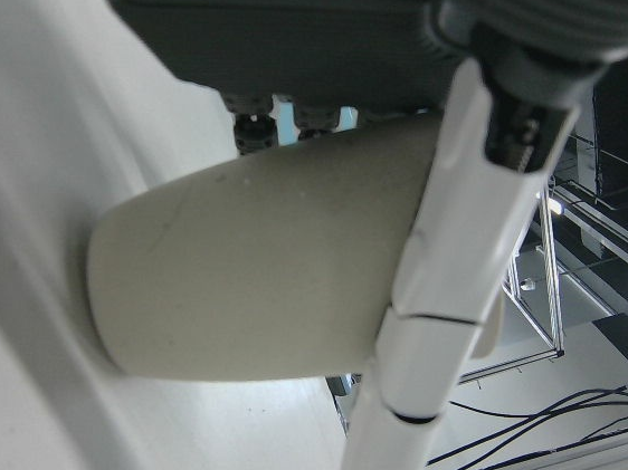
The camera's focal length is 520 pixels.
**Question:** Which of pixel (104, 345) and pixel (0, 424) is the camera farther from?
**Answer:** Pixel (104, 345)

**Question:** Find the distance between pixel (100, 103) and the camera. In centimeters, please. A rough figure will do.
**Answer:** 20 cm

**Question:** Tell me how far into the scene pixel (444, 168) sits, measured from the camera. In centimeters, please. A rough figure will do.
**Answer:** 12 cm

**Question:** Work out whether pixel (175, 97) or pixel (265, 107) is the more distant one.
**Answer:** Pixel (175, 97)

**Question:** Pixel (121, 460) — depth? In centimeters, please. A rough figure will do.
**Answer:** 14 cm

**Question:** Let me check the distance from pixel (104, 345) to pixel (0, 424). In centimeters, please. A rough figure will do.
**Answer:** 5 cm

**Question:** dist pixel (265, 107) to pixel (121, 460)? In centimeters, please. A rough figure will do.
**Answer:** 12 cm

